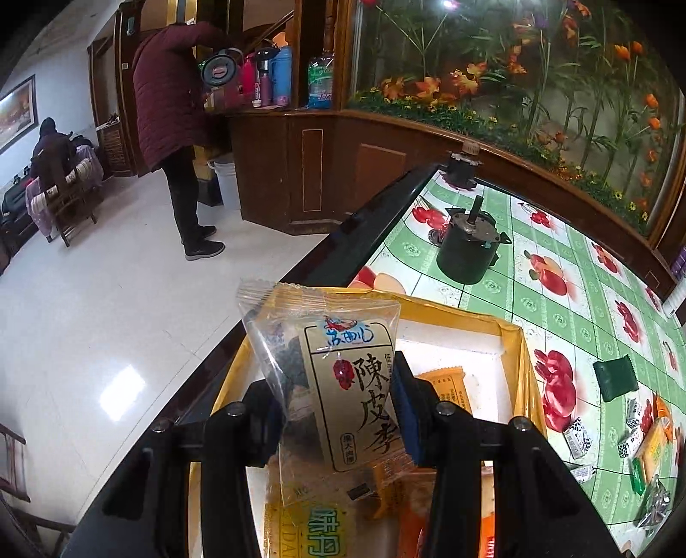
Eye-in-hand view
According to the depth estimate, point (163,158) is 86cm from the camera.
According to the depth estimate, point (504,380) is 17cm from the camera.
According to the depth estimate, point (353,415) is 9cm from the camera.
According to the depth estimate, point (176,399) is 15cm from the camera.
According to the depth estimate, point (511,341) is 17cm from the camera.
